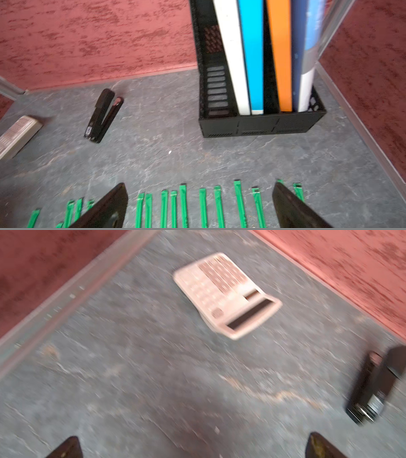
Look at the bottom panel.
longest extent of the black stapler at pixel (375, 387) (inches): 6
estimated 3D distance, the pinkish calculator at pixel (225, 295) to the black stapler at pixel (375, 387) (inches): 11
